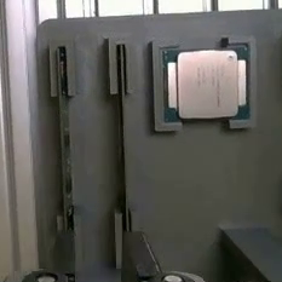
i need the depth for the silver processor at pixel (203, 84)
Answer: Maybe 12.1 inches.
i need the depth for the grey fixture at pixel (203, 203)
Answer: Maybe 13.1 inches.
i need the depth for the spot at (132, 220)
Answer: Maybe 12.5 inches.
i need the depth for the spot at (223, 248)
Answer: Maybe 13.4 inches.
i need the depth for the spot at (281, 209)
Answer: Maybe 13.4 inches.
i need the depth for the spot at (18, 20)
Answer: Maybe 12.2 inches.
